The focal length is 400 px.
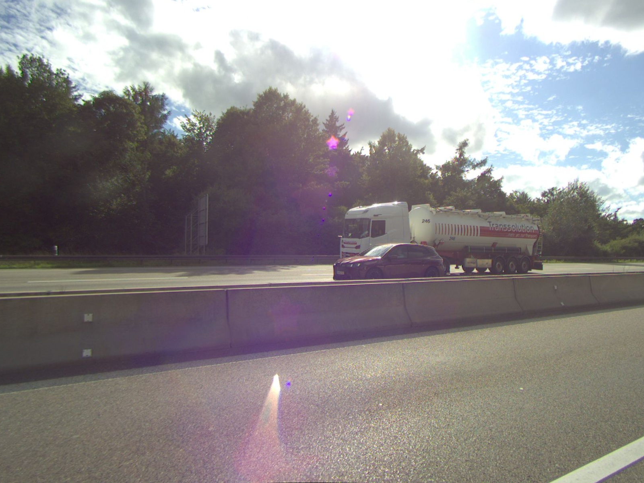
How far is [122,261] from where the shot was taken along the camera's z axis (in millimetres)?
26062

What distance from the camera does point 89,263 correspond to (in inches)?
986

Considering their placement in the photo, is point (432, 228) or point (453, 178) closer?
point (432, 228)

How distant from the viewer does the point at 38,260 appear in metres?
26.8

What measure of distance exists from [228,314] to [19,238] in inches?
1527

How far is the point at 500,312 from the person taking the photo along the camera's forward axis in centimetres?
898

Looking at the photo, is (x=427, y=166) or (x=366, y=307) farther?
(x=427, y=166)

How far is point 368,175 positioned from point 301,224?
16328 mm

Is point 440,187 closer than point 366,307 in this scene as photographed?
No

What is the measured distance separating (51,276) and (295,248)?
23323 mm

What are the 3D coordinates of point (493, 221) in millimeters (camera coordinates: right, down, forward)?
(10651, -1160, 24846)

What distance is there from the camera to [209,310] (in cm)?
576

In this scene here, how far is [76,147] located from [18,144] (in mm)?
4394

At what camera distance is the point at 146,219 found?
1571 inches

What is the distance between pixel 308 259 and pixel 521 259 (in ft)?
53.4

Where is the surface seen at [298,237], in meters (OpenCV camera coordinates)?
(-2.33, -0.41, 38.33)

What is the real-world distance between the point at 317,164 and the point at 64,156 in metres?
26.5

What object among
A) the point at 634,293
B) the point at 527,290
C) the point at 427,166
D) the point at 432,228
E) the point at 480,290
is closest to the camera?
the point at 480,290

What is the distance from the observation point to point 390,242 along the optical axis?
20578 mm

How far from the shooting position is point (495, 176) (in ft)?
227

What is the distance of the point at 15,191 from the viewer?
36.6 meters

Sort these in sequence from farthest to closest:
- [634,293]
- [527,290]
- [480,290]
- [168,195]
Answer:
[168,195]
[634,293]
[527,290]
[480,290]

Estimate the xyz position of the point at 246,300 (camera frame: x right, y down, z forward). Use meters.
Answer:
(-1.17, 0.88, 6.07)
